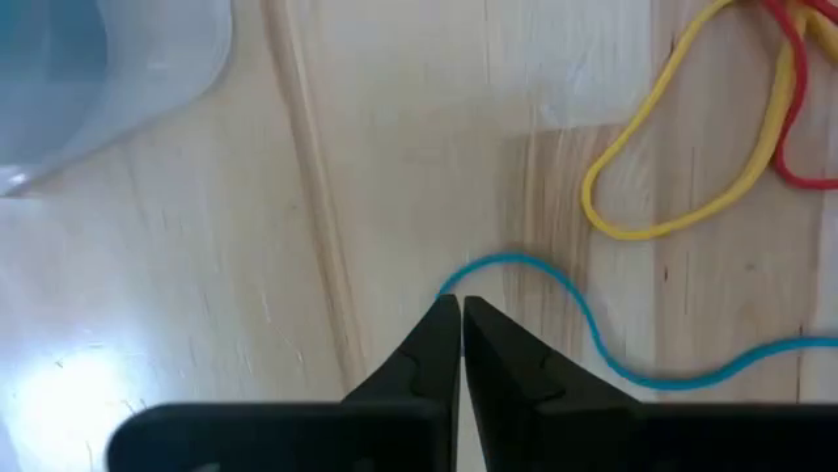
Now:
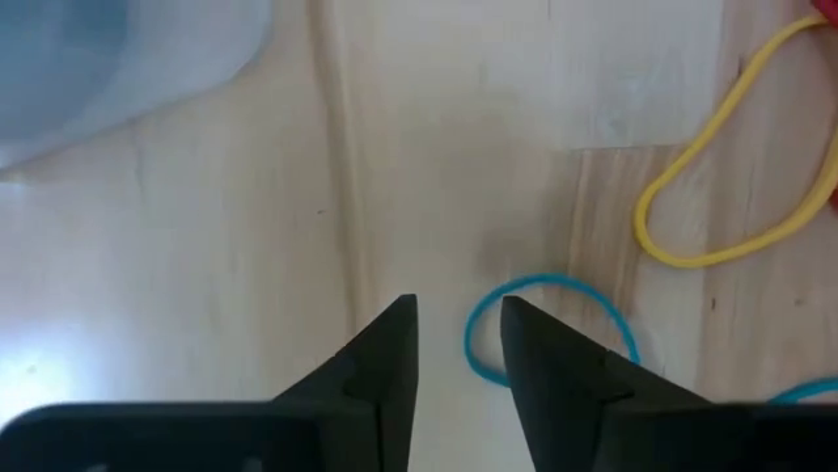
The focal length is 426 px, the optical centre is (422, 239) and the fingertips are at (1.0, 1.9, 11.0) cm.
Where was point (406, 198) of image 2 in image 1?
[369, 190]
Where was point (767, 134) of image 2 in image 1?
[705, 106]
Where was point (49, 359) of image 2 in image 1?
[72, 357]
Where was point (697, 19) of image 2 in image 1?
[626, 1]
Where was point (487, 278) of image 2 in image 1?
[449, 260]
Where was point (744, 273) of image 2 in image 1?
[694, 241]
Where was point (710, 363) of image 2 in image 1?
[667, 332]
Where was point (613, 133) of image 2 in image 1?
[555, 116]
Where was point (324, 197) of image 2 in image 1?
[293, 193]
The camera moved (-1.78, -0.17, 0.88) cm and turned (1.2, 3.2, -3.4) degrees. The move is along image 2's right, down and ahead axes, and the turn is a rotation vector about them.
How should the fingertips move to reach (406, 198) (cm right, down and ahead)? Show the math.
In image 1: (369, 190)
Lens distortion: small
Without the rotation = (369, 190) rotated by (-1.2, -3.2, 3.4) degrees = (348, 195)
Disparity in x = 348 - 406 = -58 px
Pixels from centre = 348 - 422 = -74 px
Depth = (focal length · move right - pixels from centre · move ahead) / disparity = (426 · (-1.78) - (-74) · 0.88) / (-58) = (-758.28 - (-65.12)) / (-58) = -693.16 / (-58) = 12.0 cm
Right of the camera = (x - centre x) · depth / focal length = (406 - 422) · 12.0 / 426 = -0.5 cm
Down from the camera = (y - centre y) · depth / focal length = (198 - 239) · 12.0 / 426 = -1.2 cm
Offset = (right, down, depth) - fingertips = (-0.5, -1.2, 12.0) - (1.0, 1.9, 11.0) = (-1.5, -3.1, 1.0) cm
Between the fingers? no
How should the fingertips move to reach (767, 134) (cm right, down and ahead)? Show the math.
In image 1: (705, 106)
Lens distortion: small
Without the rotation = (705, 106) rotated by (-1.2, -3.2, 3.4) degrees = (677, 136)
Disparity in x = 677 - 767 = -90 px
Pixels from centre = 677 - 422 = 255 px
Depth = (focal length · move right - pixels from centre · move ahead) / disparity = (426 · (-1.78) - 255 · 0.88) / (-90) = (-758.28 - 224.4) / (-90) = -982.68 / (-90) = 10.9 cm
Right of the camera ≈ 9.0 cm
Down from the camera ≈ -2.7 cm
Offset = (right, down, depth) - fingertips = (9.0, -2.7, 10.9) - (1.0, 1.9, 11.0) = (8.0, -4.6, -0.1) cm
Between the fingers? no
